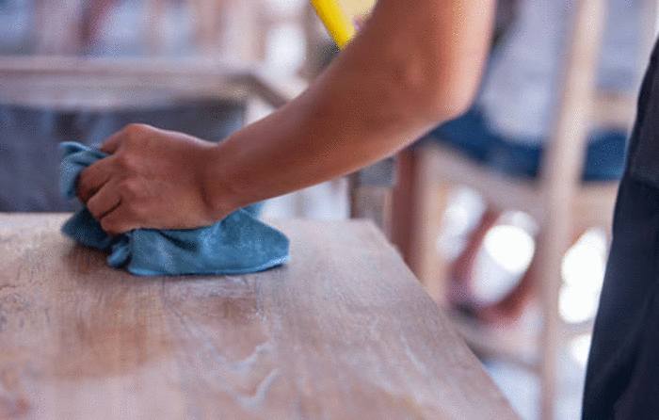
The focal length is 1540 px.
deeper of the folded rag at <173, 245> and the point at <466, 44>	the folded rag at <173, 245>
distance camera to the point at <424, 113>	97.5 cm
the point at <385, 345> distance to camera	103.8 cm
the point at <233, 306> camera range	111.0 cm
